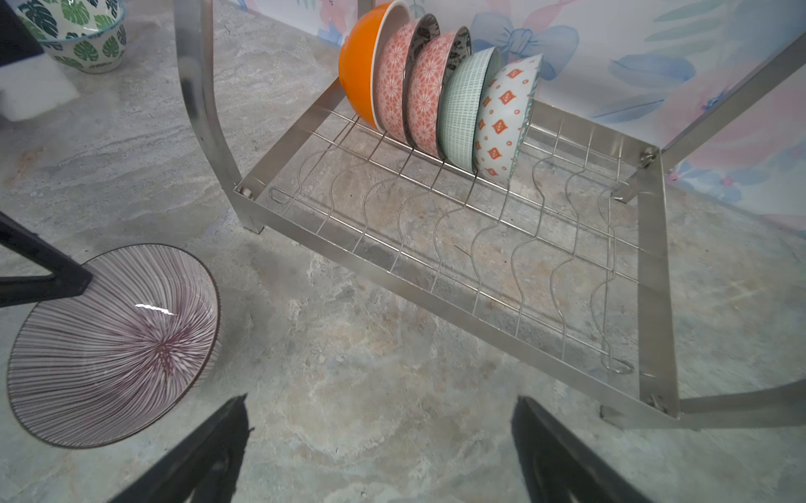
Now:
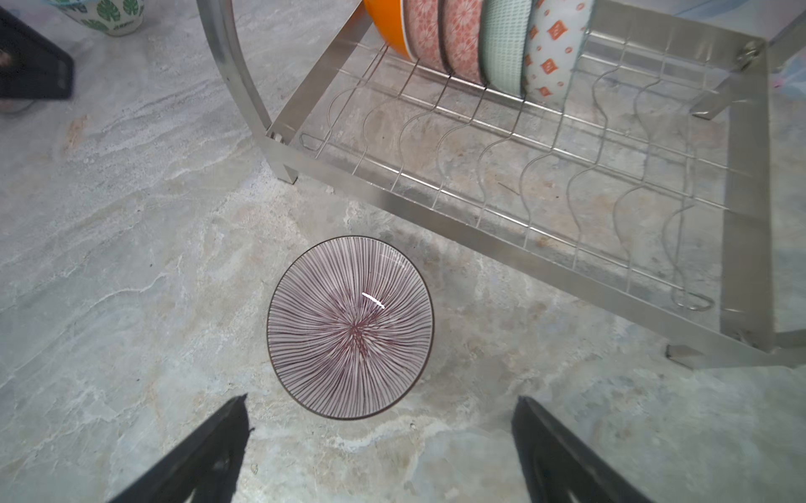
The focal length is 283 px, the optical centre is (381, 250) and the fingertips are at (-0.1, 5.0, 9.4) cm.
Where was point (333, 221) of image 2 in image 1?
[297, 273]
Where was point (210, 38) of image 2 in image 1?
[185, 93]
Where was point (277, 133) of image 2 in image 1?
[246, 188]
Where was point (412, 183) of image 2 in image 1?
[375, 241]
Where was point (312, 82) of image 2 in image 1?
[287, 140]
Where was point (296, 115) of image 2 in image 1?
[269, 169]
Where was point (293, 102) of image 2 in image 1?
[265, 160]
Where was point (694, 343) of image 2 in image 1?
[619, 406]
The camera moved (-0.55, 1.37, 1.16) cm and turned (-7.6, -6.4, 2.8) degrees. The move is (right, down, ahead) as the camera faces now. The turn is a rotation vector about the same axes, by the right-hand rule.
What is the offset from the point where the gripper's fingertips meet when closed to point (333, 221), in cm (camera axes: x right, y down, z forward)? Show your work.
In image 1: (297, 273)
Lens distortion: small, but non-square pixels can throw off triangulation
Depth by eye ~ 28.2 cm
Right of the camera ~ -4.7 cm
Down from the camera ~ -2.7 cm
Offset = (right, down, depth) - fingertips = (-4.7, -2.7, 28.2) - (-0.1, 5.0, 9.4) = (-4.6, -7.7, 18.8) cm
If I closed now, would that point be between the fingertips? no
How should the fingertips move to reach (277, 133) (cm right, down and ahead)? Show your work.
In image 1: (246, 188)
Lens distortion: small, but non-square pixels can throw off triangulation
Depth by eye ~ 24.7 cm
Right of the camera ~ -9.0 cm
Down from the camera ~ -9.6 cm
Offset = (right, down, depth) - fingertips = (-9.0, -9.6, 24.7) - (-0.1, 5.0, 9.4) = (-8.9, -14.6, 15.3) cm
If I closed now, would that point be between the fingertips? no
